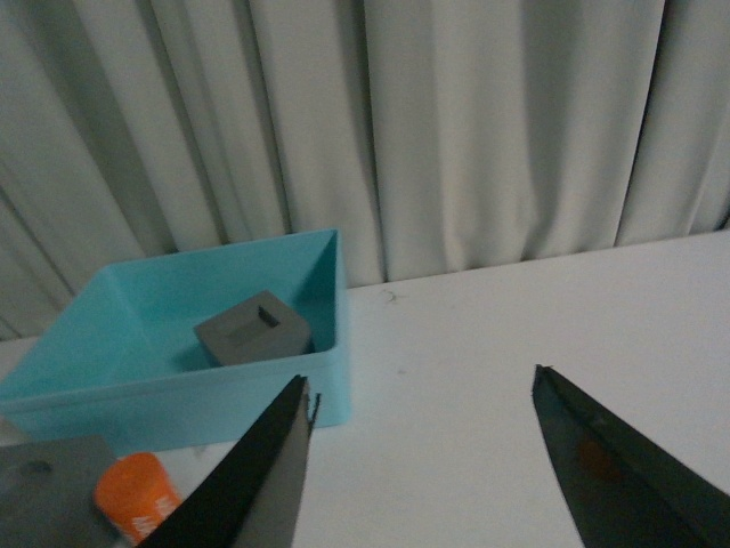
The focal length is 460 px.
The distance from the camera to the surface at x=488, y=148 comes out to 53.7 cm.
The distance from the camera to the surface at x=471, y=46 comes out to 46.6 cm.
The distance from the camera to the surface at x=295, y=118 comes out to 49.2 cm.
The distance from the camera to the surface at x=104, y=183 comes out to 53.3 cm.
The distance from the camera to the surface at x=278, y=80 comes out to 46.6 cm.
